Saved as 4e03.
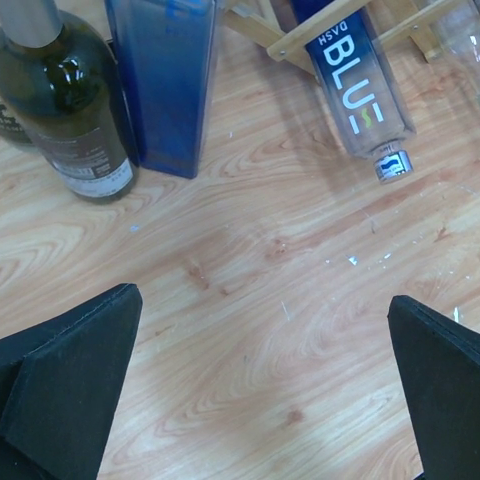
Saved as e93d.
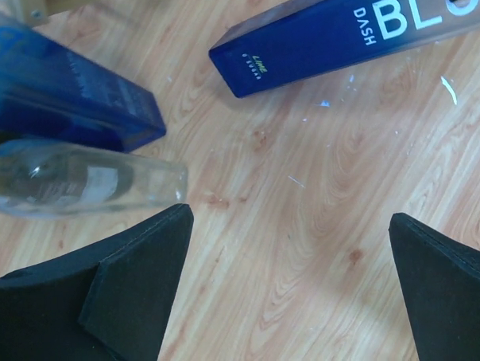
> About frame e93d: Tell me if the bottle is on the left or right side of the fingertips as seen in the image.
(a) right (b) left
(b) left
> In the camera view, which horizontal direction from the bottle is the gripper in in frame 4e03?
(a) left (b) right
(b) right
